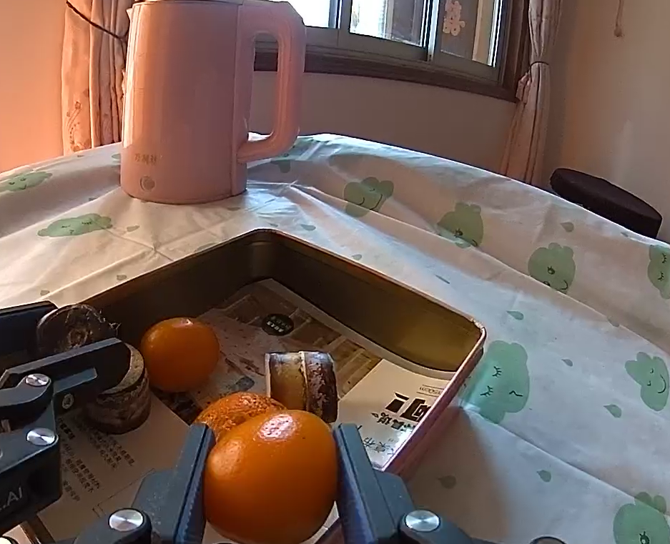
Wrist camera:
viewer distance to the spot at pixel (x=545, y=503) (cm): 16.4
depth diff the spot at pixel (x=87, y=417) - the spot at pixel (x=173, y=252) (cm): -15.2
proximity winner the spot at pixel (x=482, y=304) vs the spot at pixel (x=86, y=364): spot at pixel (x=86, y=364)
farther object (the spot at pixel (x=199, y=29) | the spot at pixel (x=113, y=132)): spot at pixel (x=113, y=132)
